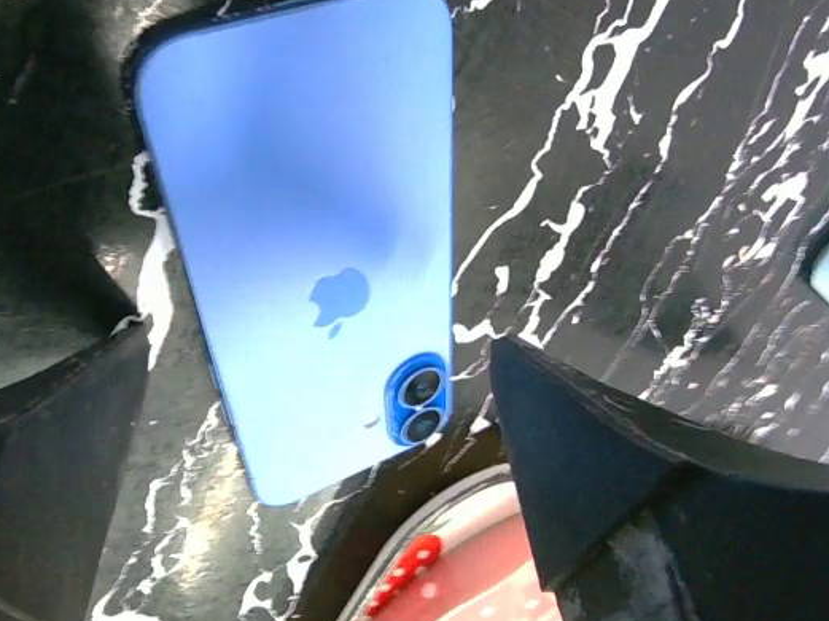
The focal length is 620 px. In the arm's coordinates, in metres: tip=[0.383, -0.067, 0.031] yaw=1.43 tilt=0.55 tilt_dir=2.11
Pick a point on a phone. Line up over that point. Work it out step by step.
Phone: at (306, 230)
Going straight down, the gripper lands at: (294, 319)
Gap right in the picture: about 0.002 m
Gap up in the picture: about 0.026 m
Picture right, in the arm's axes = (cos(yaw), sin(yaw)) = (cos(1.43), sin(1.43)) = (0.140, 0.990)
Picture up, in the arm's axes = (-sin(yaw), cos(yaw)) = (-0.990, 0.140)
Move = gap right * picture right + gap up * picture up = 0.002 * (0.140, 0.990) + 0.026 * (-0.990, 0.140) = (-0.025, 0.006) m
Target = tip + move = (0.383, -0.067) + (-0.025, 0.006) = (0.358, -0.061) m
Distance to move = sqrt((-0.025)^2 + 0.006^2) = 0.026 m
Lined up before moving (within 0.02 m)? 0.026 >= 0.02, so no
